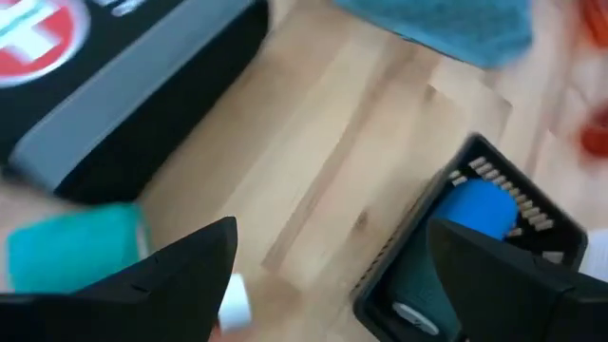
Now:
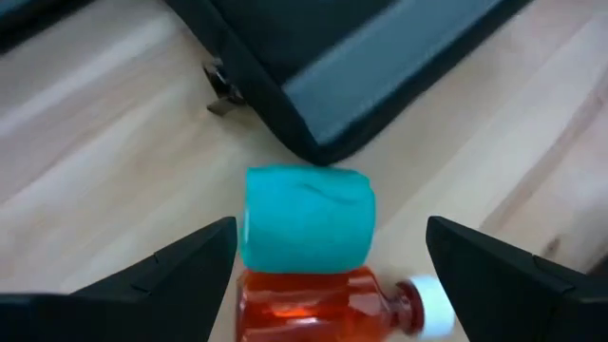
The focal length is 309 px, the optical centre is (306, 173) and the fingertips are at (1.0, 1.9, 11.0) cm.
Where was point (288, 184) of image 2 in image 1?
[47, 234]
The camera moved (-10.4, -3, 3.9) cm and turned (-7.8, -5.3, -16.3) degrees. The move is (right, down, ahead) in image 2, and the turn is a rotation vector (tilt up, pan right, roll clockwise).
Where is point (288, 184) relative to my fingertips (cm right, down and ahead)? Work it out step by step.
Same point in image 1: (47, 234)
Lens distortion: small
Without the rotation = (47, 234) rotated by (7.8, 5.3, 16.3) degrees = (92, 123)
Disparity in x = 92 - 288 = -196 px
Pixels from centre = 92 - 306 = -214 px
Depth = (focal length * move right - pixels from centre * move ahead) / disparity = (309 * (-10.4) - (-214) * 3.9) / (-196) = (-3213.6 - (-834.6)) / (-196) = -2379 / (-196) = 12.1 cm
Right of the camera = (x - centre x) * depth / focal length = (288 - 306) * 12.1 / 309 = -0.7 cm
Down from the camera = (y - centre y) * depth / focal length = (184 - 173) * 12.1 / 309 = 0.4 cm
From the fingertips = (right, down, depth) - fingertips = (-0.7, 0.4, 12.1) - (1.0, 1.9, 11.0) = (-1.7, -1.5, 1.1) cm
Would closing now pinch that exact spot? no
